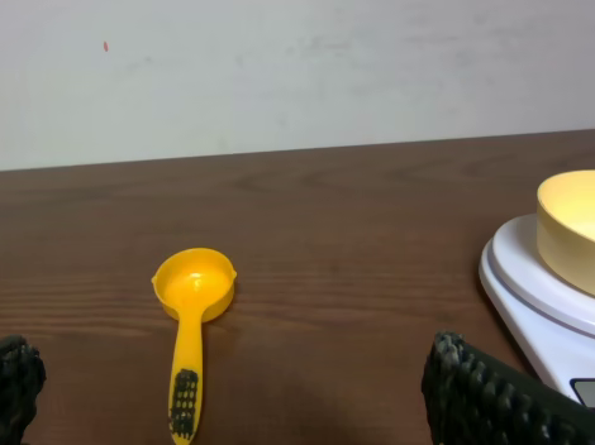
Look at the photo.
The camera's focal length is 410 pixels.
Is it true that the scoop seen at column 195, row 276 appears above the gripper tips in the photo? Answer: Yes.
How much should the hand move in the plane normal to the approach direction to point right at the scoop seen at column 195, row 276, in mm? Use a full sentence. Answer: The alignment correction needed for the scoop seen at column 195, row 276 in the gripper frame is 35 millimeters to the left and 129 millimeters down.
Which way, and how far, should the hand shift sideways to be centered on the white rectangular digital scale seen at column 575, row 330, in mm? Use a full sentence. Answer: Lining my fingers up with the white rectangular digital scale seen at column 575, row 330 takes a sideways move of 217 millimeters to the right.
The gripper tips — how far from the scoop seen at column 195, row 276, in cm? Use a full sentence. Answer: The scoop seen at column 195, row 276 sits 26 centimeters from the gripper's fingertips.
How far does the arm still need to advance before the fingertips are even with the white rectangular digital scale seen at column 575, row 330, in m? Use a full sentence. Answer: Measured along the approach axis, the fingertips are short of the white rectangular digital scale seen at column 575, row 330 by 0.13 meters.
